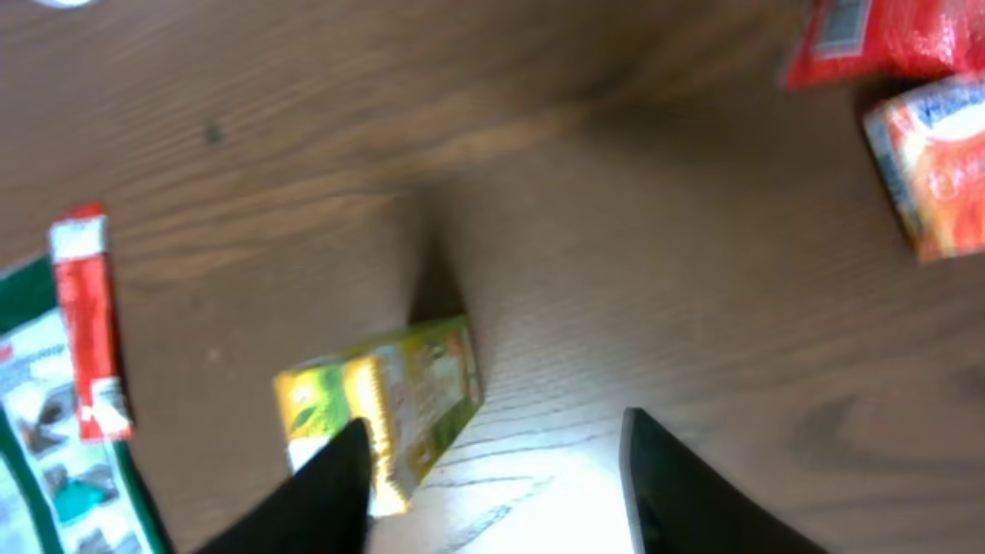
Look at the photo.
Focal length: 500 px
Query: Can you tell me the distance from the gripper's fingers to the red crinkled plastic snack packet at x=914, y=39 (millimeters)? Answer in a sentence.
Result: Measured from the fingertips, the red crinkled plastic snack packet at x=914, y=39 is 264 millimetres away.
